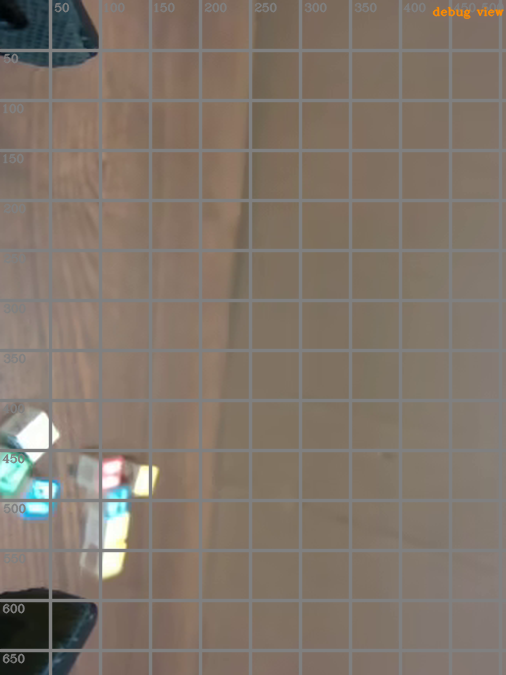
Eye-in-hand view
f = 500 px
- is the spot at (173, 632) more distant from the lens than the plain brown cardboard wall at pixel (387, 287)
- Yes.
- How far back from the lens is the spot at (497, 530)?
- Approx. 55.9 cm.
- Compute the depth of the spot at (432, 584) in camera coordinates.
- Approx. 60.0 cm.
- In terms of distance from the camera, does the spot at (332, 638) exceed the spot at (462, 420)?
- Yes.
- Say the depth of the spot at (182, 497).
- Approx. 66.2 cm.
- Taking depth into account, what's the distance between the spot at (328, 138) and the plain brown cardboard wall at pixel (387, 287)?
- Approx. 20.0 cm.
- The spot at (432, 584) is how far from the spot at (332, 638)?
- Approx. 16.7 cm.
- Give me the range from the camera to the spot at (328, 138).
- Approx. 61.9 cm.
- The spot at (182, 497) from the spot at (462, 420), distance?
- Approx. 36.0 cm.
